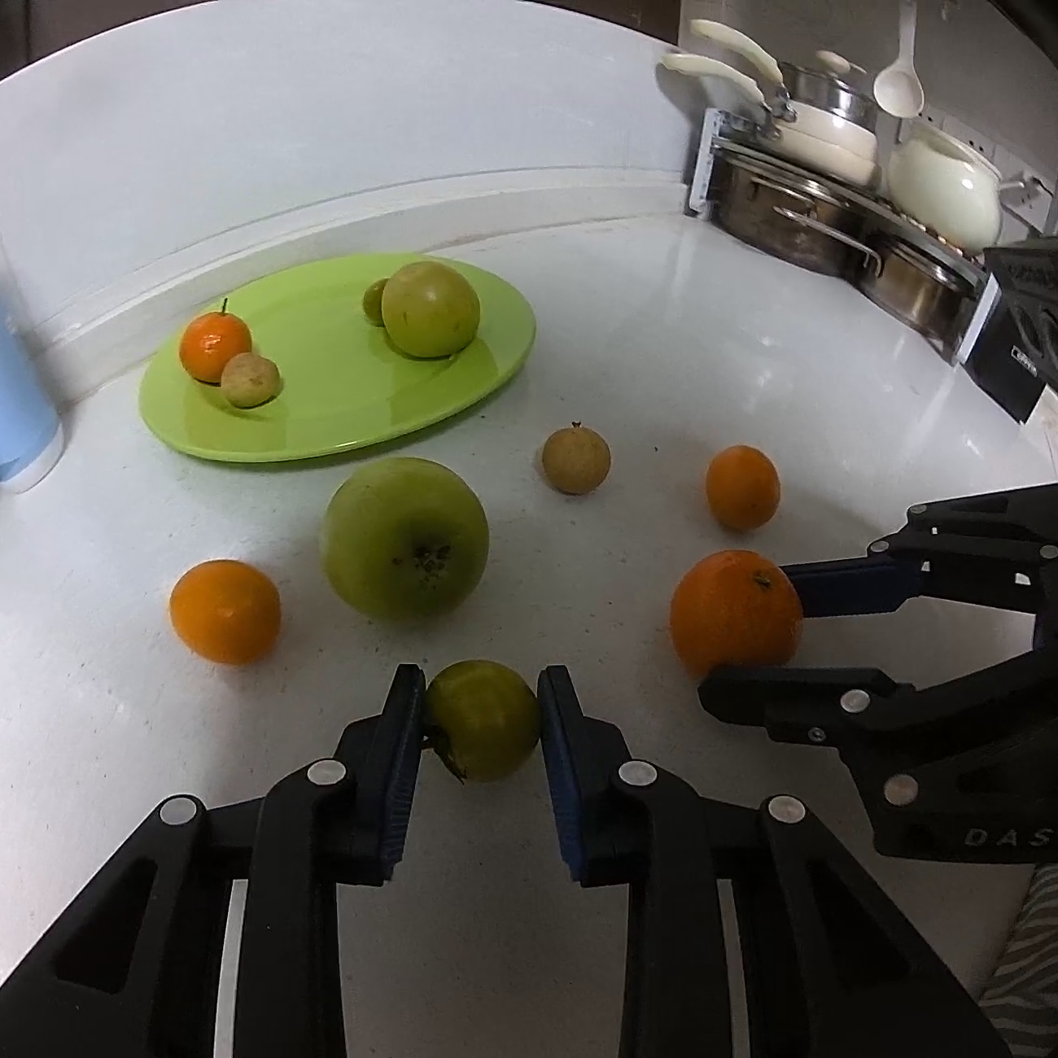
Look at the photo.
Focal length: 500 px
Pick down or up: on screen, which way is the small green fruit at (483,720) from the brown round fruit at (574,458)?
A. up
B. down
B
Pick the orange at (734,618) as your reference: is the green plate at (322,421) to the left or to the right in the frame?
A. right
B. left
B
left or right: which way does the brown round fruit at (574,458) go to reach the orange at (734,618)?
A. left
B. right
B
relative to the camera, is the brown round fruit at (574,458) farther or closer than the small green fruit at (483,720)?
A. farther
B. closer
A
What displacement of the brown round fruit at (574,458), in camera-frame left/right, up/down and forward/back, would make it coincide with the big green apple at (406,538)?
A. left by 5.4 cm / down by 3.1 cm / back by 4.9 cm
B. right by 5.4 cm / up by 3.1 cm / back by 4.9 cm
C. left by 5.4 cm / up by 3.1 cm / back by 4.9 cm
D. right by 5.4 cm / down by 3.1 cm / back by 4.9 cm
A
